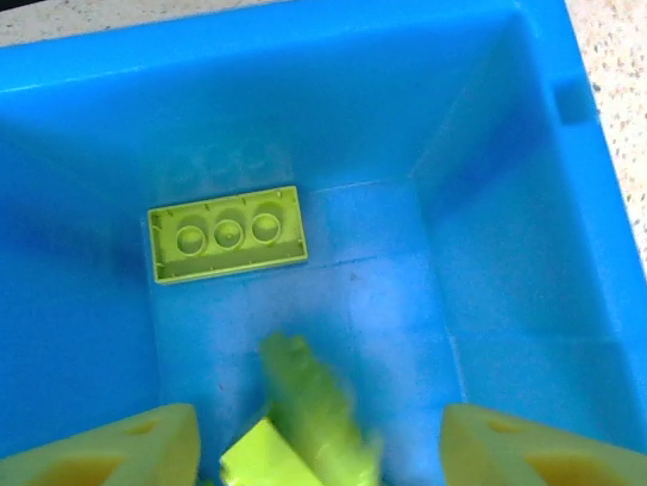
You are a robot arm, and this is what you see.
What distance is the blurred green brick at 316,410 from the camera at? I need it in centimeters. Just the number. 15.4
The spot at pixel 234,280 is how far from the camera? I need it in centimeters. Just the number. 20.4
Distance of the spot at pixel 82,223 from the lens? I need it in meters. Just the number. 0.154
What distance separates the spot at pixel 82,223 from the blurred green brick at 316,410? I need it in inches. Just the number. 4.0
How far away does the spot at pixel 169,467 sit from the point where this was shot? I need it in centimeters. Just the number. 7.4
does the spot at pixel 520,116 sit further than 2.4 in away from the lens Yes.
